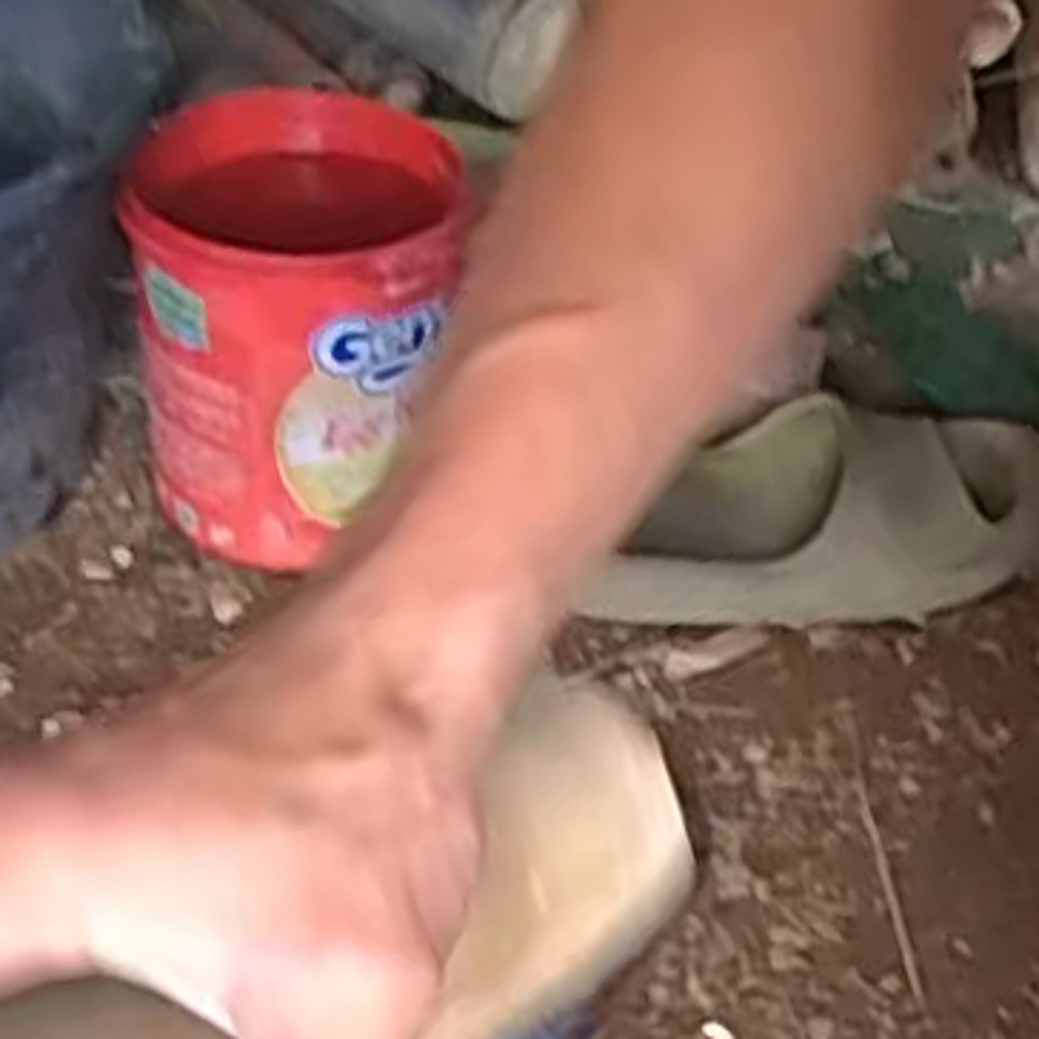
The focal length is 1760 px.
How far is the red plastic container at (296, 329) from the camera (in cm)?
77.5
